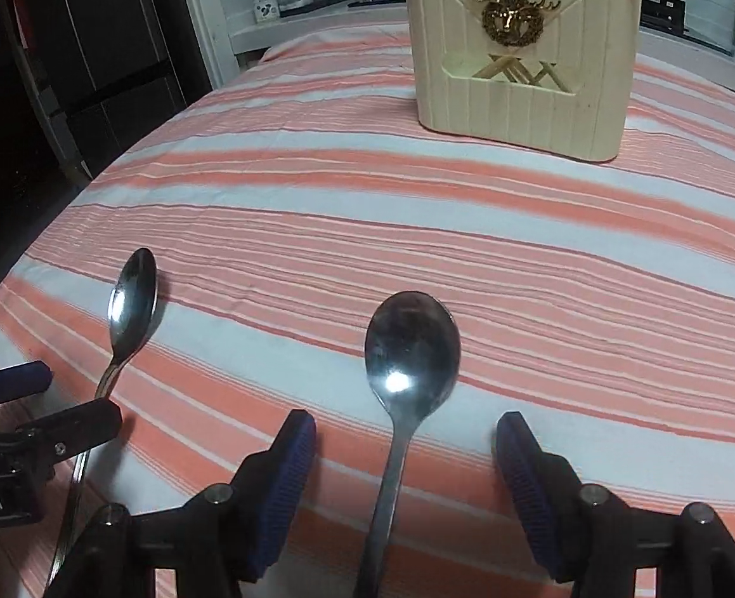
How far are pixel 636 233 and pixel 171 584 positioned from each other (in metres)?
0.27

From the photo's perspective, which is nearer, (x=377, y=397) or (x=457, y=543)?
(x=457, y=543)

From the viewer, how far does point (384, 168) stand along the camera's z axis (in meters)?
0.25

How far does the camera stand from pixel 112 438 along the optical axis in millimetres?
137

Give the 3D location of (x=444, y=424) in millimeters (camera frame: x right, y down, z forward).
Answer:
(26, 44, 130)

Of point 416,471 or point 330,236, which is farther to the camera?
point 330,236

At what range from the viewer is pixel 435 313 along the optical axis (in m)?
0.14

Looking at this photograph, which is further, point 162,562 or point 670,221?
point 670,221

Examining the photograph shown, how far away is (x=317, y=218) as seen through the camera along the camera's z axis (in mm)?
223

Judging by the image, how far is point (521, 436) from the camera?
10.0 cm

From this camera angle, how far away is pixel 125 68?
77.8 centimetres

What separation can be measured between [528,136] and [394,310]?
0.19 metres

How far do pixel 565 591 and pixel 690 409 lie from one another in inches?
3.38

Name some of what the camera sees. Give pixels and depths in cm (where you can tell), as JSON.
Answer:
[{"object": "cream utensil holder", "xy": [527, 65], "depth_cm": 20.2}, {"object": "dark fridge", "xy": [93, 14]}]

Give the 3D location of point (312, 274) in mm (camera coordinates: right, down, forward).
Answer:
(-27, -12, 193)

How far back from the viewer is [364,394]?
0.14m

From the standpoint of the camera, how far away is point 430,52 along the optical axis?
0.23m

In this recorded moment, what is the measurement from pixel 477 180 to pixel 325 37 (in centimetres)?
53.2
